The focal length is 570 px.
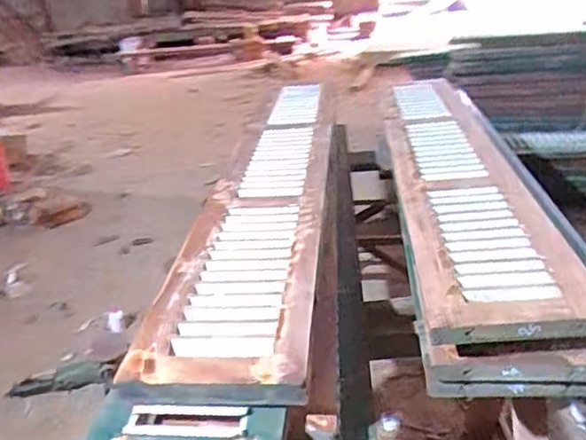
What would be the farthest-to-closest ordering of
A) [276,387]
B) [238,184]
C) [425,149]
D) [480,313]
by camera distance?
[425,149] > [238,184] > [480,313] > [276,387]

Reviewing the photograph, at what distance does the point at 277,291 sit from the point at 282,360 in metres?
0.188

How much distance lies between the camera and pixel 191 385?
81.4 cm

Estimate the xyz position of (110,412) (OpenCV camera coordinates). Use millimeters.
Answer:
(-276, 290, 865)

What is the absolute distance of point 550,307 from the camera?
900 mm

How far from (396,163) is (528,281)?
62.8 centimetres

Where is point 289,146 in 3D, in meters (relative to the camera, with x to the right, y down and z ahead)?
(-0.011, -0.226, 1.768)

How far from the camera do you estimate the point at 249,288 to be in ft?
3.387

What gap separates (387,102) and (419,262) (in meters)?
1.111

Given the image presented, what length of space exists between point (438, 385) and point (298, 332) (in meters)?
0.289

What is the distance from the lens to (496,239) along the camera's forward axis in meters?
1.139

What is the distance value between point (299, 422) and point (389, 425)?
3.642 ft

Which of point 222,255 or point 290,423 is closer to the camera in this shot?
point 290,423

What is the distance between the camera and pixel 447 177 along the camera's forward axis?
1479 mm

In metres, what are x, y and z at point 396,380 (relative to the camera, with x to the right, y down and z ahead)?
(0.357, 0.551, 1.967)

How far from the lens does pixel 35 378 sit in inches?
79.31

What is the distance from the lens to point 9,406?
2004mm

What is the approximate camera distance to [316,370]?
0.941 metres

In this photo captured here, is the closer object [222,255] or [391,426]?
[222,255]

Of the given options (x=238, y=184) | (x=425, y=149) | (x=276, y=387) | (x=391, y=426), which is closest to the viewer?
(x=276, y=387)

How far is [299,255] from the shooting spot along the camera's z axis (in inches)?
44.43

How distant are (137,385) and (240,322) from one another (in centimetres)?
19.0

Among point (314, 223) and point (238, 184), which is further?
point (238, 184)
